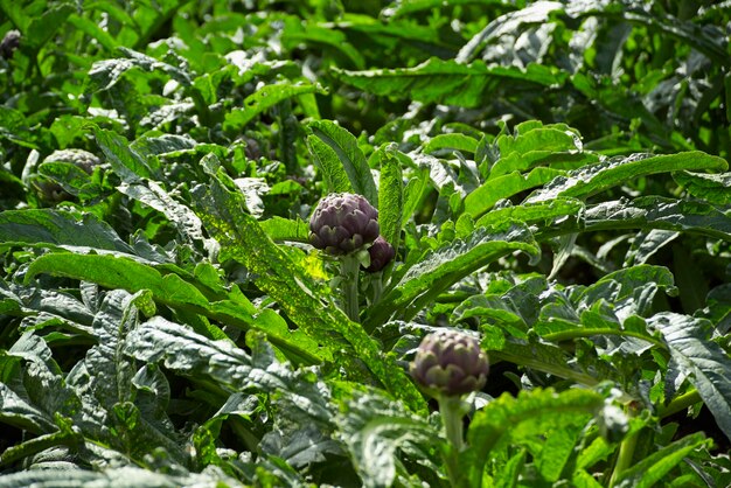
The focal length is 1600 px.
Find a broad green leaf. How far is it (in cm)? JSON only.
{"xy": [293, 287], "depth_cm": 205.2}
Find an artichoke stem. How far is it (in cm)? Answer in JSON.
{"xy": [350, 285], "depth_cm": 215.3}
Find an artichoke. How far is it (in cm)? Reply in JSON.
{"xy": [450, 363], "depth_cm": 177.6}
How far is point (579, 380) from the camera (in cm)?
202.1
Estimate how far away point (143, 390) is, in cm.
202.9
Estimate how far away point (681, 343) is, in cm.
197.4
